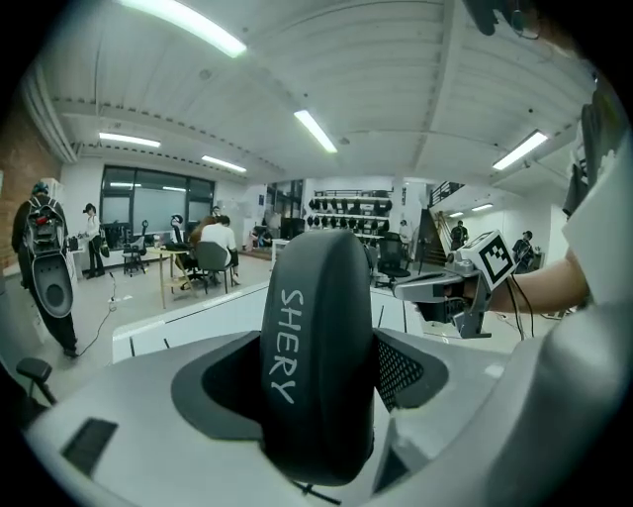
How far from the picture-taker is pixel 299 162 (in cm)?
375.9

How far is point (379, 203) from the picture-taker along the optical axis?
116.68 inches

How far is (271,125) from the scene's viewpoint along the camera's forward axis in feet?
7.025

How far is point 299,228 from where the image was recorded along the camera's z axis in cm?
321.6

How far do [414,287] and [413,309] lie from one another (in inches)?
14.79

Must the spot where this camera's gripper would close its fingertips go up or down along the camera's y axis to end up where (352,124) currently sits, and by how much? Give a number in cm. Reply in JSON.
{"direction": "up", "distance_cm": 223.8}

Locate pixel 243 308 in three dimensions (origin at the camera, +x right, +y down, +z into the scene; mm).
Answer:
(-216, 161, 408)

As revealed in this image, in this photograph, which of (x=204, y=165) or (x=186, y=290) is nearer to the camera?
(x=186, y=290)

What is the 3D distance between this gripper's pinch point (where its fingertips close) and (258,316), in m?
0.337

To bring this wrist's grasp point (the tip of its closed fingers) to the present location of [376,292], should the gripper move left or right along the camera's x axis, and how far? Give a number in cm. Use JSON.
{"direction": "right", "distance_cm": 25.3}

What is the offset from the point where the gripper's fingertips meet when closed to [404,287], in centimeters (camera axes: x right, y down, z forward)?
(12.7, -0.3, 9.6)

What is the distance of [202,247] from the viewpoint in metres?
1.662

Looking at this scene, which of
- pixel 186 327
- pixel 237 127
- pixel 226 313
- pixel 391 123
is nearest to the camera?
pixel 186 327

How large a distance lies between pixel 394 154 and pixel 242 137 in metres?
3.272

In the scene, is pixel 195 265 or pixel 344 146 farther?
pixel 344 146

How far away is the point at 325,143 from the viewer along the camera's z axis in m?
2.163

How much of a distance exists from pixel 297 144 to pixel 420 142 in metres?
2.489

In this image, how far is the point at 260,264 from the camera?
3.877m

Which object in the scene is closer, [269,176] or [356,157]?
[356,157]

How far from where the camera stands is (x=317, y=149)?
2962 mm

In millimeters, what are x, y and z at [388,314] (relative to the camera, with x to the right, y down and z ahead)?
(233, 193, 435)

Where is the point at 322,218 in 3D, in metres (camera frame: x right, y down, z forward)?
(0.174, -0.894, 3.588)

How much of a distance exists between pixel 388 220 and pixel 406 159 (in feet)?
5.195

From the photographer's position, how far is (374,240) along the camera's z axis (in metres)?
3.122

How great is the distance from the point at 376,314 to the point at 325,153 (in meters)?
3.760

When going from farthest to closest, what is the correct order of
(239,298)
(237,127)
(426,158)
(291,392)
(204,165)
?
1. (204,165)
2. (426,158)
3. (237,127)
4. (239,298)
5. (291,392)

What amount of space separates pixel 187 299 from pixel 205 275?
804mm
